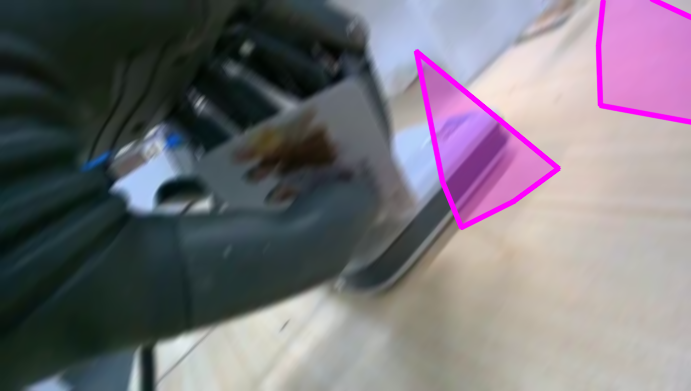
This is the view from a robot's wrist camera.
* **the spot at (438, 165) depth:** 16.9 cm
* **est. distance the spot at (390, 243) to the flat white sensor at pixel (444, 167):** 4.7 cm
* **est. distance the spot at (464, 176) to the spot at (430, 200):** 2.5 cm
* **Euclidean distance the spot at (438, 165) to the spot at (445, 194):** 1.4 cm
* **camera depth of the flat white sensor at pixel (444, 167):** 16.9 cm
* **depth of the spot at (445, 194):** 16.7 cm
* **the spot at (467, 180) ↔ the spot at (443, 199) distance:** 1.8 cm
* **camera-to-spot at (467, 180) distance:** 17.4 cm
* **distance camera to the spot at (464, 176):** 17.3 cm
